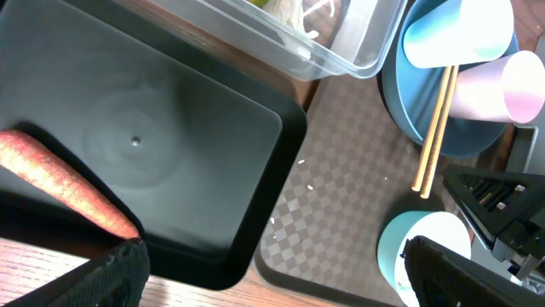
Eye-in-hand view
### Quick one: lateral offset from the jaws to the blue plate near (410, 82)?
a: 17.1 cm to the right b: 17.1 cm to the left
a

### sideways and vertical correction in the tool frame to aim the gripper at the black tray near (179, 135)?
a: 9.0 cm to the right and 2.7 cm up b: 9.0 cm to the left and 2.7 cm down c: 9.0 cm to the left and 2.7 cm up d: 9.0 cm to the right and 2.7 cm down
b

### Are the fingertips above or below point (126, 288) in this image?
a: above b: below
a

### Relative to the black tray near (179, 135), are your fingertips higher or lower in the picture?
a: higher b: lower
b

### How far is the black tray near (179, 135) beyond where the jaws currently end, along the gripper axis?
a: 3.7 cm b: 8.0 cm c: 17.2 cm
c

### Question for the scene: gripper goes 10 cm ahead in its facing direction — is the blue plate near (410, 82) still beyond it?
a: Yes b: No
a

